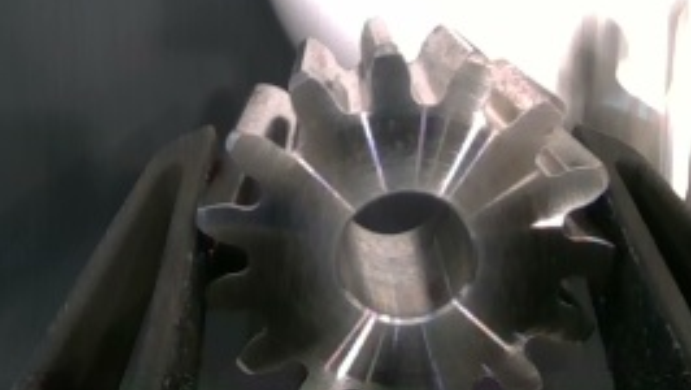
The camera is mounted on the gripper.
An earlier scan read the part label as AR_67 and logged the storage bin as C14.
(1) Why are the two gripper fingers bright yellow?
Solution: The gripper fingers are not bright yellow; they look dark grey or black.
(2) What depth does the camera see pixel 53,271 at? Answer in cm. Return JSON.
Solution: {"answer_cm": 20.6}
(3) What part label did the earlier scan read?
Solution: AR_67
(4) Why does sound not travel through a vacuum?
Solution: Sound needs a material such as air, water or a solid to carry its vibrations.
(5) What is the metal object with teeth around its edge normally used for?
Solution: Passing rotation between machine parts
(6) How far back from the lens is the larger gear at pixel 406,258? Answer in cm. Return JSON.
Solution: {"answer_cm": 10.8}
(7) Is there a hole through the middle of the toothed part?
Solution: Yes, there is a round hole through its center.
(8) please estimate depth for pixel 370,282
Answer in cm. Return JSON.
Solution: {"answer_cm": 10.3}
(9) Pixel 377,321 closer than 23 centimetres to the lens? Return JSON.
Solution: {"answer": true}
